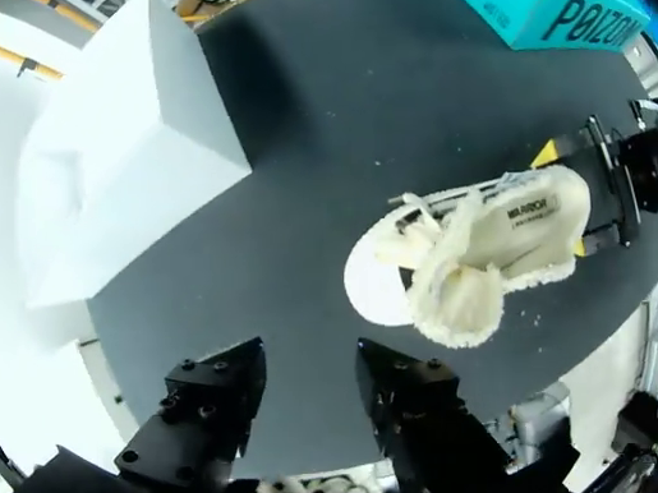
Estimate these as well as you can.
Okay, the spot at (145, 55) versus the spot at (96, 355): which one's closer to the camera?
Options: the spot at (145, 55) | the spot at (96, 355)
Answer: the spot at (145, 55)
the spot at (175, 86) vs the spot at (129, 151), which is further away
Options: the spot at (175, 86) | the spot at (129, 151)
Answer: the spot at (175, 86)
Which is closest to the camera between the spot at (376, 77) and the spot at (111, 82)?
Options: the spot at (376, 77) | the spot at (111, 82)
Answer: the spot at (111, 82)
